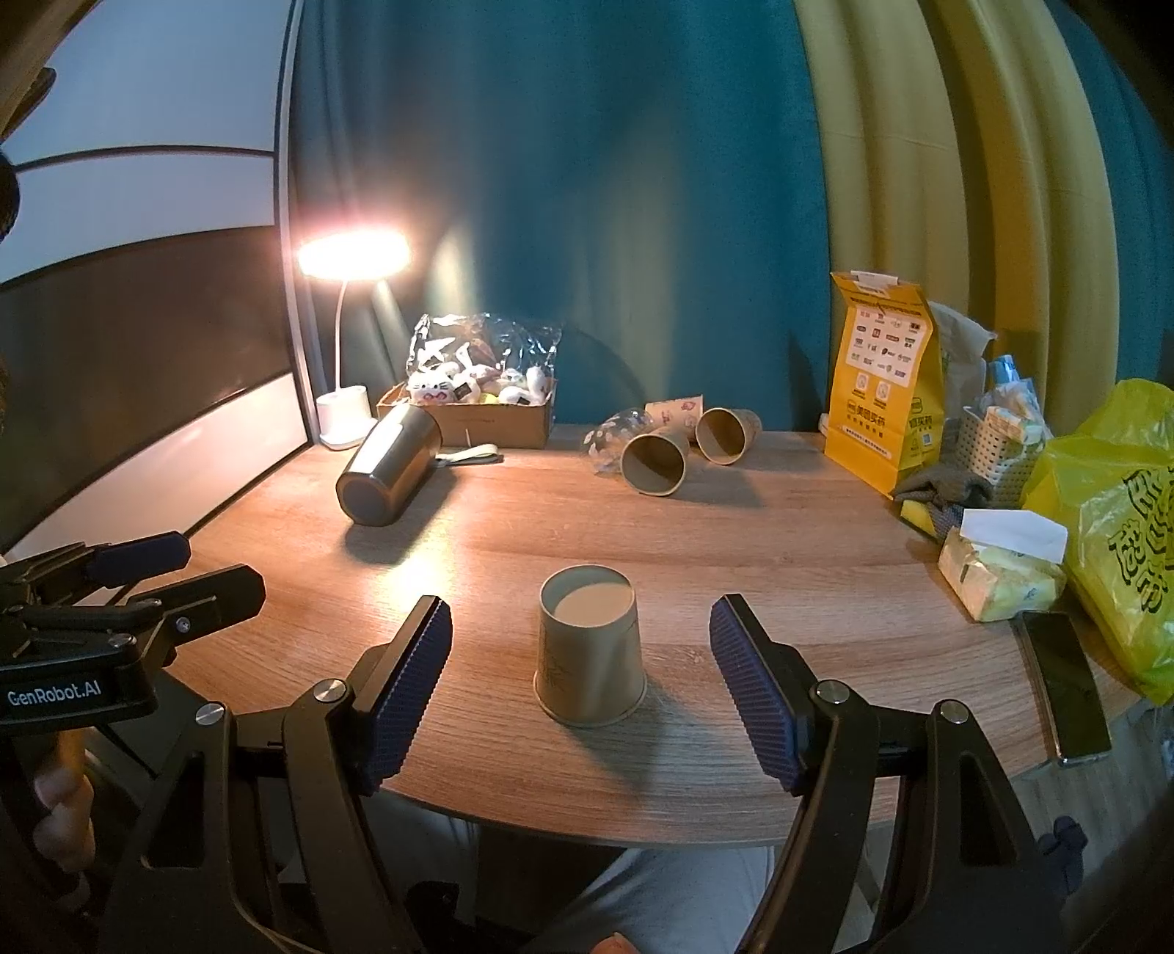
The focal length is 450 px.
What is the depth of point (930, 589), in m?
0.313
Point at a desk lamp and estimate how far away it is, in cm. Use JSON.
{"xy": [368, 253], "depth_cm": 53.4}
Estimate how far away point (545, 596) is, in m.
0.238
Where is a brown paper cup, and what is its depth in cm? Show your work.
Location: (588, 680)
Endpoints: (538, 646), (639, 646)
Size in pixels = 639 - 538 = 101 px
Actual size ≈ 5.5 cm
Depth = focal length * actual size / size in pixels = 450 * 5.5 / 101 = 24.5 cm
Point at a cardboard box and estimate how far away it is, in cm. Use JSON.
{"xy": [467, 425], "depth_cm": 61.0}
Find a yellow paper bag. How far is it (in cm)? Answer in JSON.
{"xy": [886, 385], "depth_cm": 43.3}
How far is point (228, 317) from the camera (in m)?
0.445
